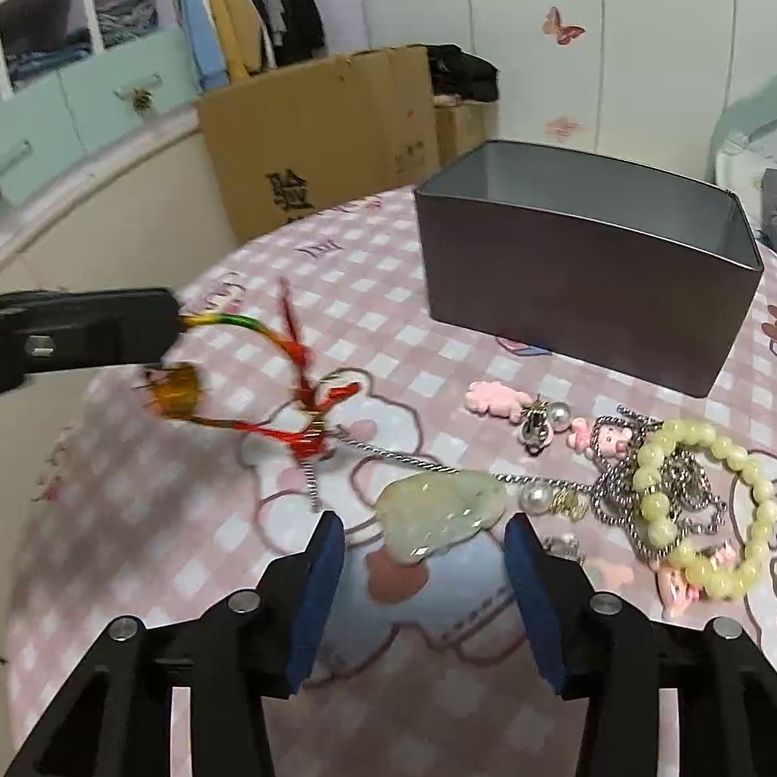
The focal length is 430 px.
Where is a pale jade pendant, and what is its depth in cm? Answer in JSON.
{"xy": [424, 513], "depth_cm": 13.7}
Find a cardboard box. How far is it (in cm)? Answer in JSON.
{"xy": [299, 140], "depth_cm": 68.0}
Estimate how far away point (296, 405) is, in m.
0.179
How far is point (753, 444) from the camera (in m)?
0.140
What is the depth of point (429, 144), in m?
0.846
